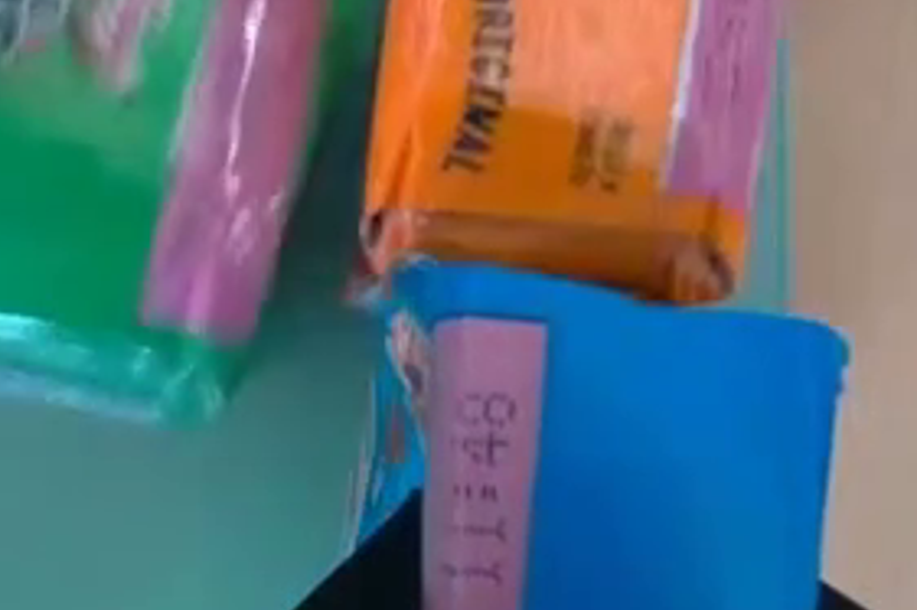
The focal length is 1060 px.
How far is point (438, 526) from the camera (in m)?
0.070
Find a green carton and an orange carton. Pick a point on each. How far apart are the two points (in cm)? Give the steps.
Green carton: pixel (86, 73), depth ~ 9.3 cm
Orange carton: pixel (559, 4), depth ~ 9.2 cm
Difference across the image ~ 4.2 cm
Depth difference = 9.3 - 9.2 = 0.1 cm
Straight-line distance = sqrt(difference across the image**2 + depth difference**2) = sqrt(4.2**2 + 0.1**2) = 4.2 cm
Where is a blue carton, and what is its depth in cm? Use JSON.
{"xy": [628, 592], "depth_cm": 6.8}
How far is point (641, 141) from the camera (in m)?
0.093
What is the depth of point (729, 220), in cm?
9.5
